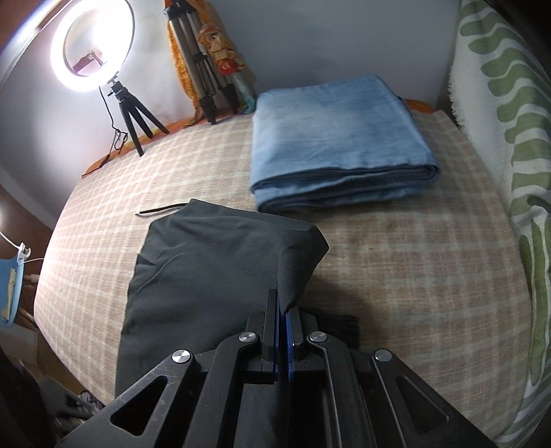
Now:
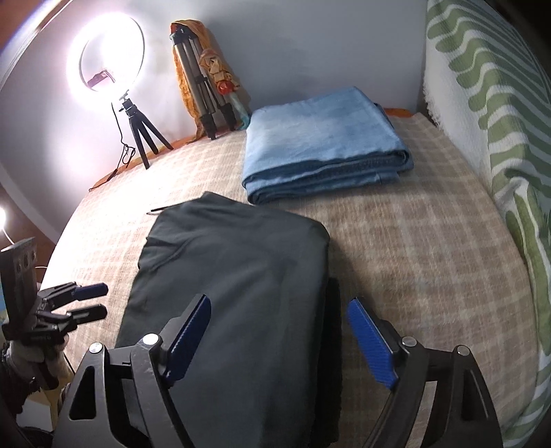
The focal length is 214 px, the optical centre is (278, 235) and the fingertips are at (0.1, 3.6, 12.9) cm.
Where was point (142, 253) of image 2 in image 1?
[135, 263]
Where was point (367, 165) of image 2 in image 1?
[394, 177]
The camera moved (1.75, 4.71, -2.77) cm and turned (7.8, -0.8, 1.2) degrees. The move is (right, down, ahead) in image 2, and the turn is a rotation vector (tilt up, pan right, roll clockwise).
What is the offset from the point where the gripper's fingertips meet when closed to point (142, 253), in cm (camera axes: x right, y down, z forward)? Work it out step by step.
In image 1: (135, 263)
Lens distortion: too large to triangulate
Depth by eye ≈ 22.9 cm
Right of the camera ≈ -17.2 cm
Down from the camera ≈ 2.2 cm
From the fingertips = (right, down, depth) − fingertips = (-17.2, 2.2, 22.9) − (0.1, 3.6, 12.9) = (-17.3, -1.4, 10.0) cm
Between the fingers? no
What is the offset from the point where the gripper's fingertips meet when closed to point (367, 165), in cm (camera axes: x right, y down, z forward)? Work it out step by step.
In image 1: (394, 177)
Lens distortion: large, but it has little effect on this depth
With the camera's turn undone = (394, 177) rotated by (-7.8, 0.8, -1.2) degrees = (394, 205)
Disparity in y = 205 − 165 = 40 px
Pixels from centre = 205 − 235 = -30 px
Depth = (focal length × move down − pixels from centre × move ahead) / disparity = (214 × 4.71 − (-30) × (-2.77)) / 40 = (1007.94 − 83.1) / 40 = 924.84 / 40 = 23.1 cm
Right of the camera ≈ 10.9 cm
Down from the camera ≈ -8.5 cm
From the fingertips = (right, down, depth) − fingertips = (10.9, -8.5, 23.1) − (0.1, 3.6, 12.9) = (10.8, -12.1, 10.2) cm
Between the fingers? no
